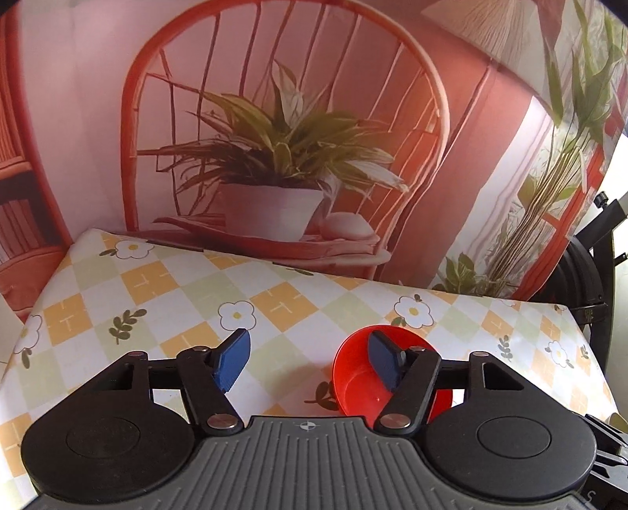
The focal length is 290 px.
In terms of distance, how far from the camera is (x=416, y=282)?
52.5 cm

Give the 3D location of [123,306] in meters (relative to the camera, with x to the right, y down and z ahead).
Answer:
(-0.191, 0.042, 0.261)

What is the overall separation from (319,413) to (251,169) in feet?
0.887

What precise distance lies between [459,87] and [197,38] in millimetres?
289

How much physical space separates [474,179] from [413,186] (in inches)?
4.08

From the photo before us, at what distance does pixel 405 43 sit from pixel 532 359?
1.437ft

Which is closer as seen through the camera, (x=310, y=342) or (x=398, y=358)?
(x=398, y=358)

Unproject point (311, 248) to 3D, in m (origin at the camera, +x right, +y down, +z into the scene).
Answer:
(0.006, -0.025, 0.428)

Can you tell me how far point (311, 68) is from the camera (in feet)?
0.799

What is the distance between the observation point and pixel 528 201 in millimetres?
405

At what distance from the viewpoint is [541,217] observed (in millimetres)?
432

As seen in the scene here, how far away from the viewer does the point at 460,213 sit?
1.376 feet

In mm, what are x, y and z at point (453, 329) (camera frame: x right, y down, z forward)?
(186, 81, 336)

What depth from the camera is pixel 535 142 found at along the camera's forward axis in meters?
0.321

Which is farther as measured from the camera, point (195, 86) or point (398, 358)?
point (195, 86)

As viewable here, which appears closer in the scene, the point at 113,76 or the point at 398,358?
the point at 398,358

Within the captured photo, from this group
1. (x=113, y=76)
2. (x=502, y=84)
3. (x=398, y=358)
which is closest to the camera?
(x=398, y=358)

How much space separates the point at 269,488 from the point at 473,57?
39.6 centimetres

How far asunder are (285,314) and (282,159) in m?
0.174

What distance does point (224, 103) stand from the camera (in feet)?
0.843

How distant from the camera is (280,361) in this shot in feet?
0.866

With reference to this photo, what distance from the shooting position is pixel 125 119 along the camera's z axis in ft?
0.784

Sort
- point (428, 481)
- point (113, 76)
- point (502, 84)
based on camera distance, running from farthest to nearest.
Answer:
point (502, 84)
point (113, 76)
point (428, 481)
